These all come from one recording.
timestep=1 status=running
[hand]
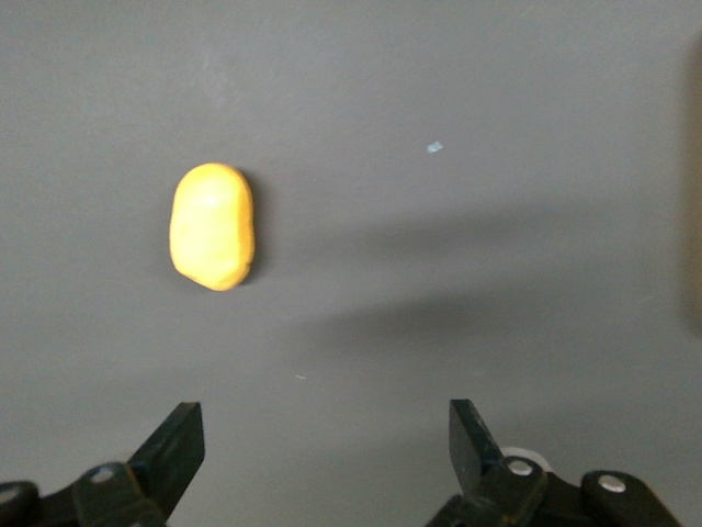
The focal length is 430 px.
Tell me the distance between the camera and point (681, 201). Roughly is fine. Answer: 14 in
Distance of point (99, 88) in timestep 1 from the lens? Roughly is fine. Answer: 12 in
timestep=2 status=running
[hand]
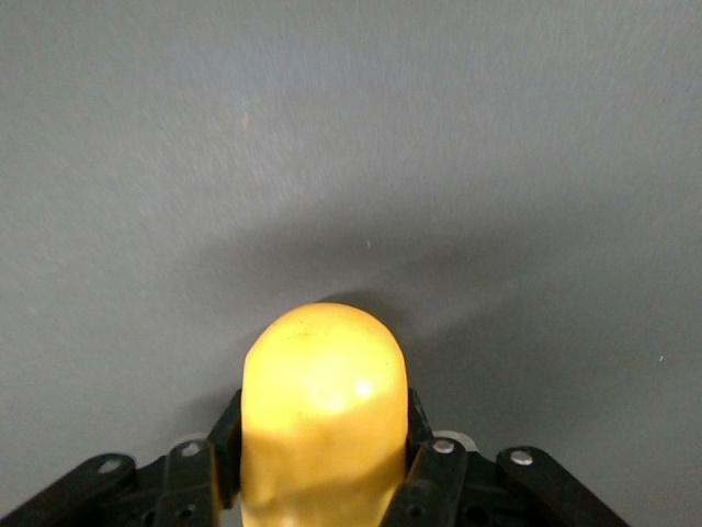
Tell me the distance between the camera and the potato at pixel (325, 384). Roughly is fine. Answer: 5 in
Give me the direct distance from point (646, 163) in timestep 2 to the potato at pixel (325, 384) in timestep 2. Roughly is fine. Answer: 6 in
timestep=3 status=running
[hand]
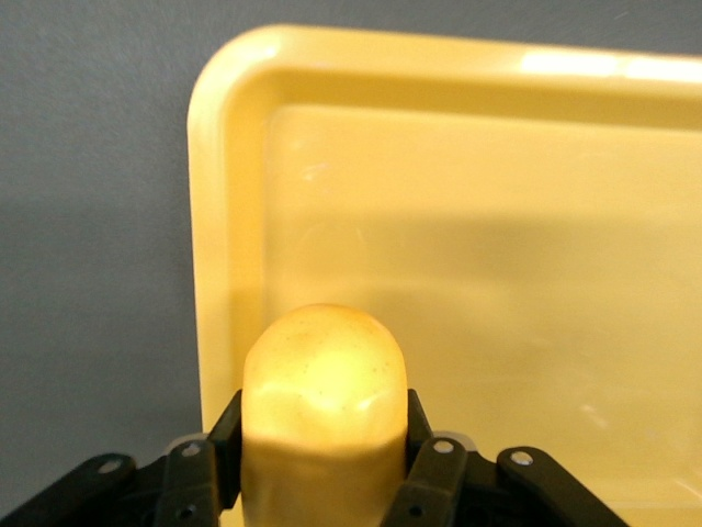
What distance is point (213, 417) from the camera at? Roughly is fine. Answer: 8 in
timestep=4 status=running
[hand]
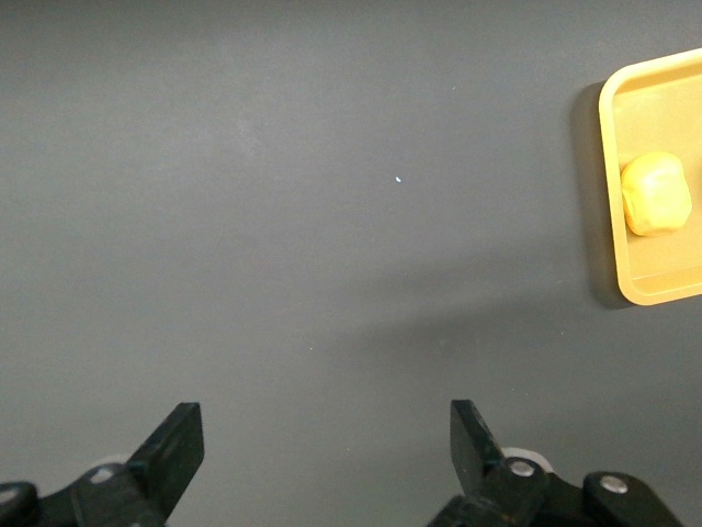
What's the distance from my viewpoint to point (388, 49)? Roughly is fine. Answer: 18 in
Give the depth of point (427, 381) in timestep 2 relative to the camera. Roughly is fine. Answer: 6 in
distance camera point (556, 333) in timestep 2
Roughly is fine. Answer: 7 in
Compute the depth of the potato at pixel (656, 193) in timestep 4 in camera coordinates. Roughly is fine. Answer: 17 in
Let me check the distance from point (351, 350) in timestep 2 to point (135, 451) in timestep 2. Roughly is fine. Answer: 4 in
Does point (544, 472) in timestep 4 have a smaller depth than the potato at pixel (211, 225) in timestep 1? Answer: yes
